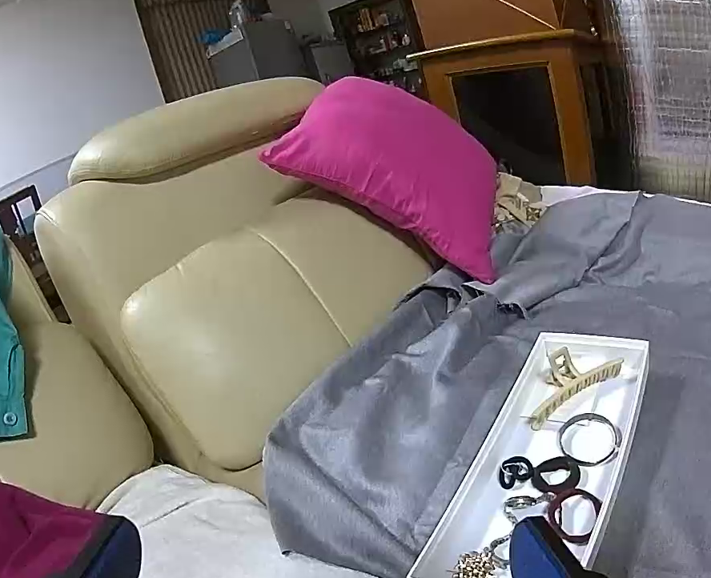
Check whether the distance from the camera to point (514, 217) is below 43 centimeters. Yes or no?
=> no
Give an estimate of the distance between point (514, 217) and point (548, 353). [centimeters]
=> 41.3 centimeters
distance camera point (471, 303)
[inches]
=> 27.9 inches
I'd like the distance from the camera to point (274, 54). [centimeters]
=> 424.7 centimeters
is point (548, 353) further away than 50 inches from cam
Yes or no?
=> no
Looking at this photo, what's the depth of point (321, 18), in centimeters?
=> 539.5 centimeters
